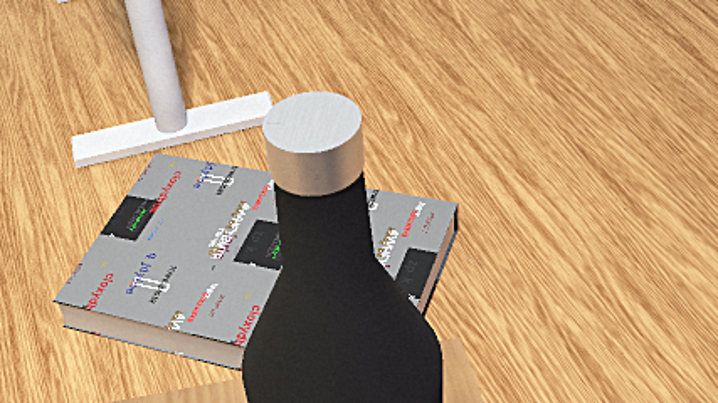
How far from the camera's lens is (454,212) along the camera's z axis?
0.69 m

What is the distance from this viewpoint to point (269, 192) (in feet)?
2.33

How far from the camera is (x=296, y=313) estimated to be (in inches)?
13.89

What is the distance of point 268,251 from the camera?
26.27 inches

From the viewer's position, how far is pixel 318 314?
34.9 centimetres

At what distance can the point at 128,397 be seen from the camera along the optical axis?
618mm

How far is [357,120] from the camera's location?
31.5cm

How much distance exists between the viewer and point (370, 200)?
696 millimetres
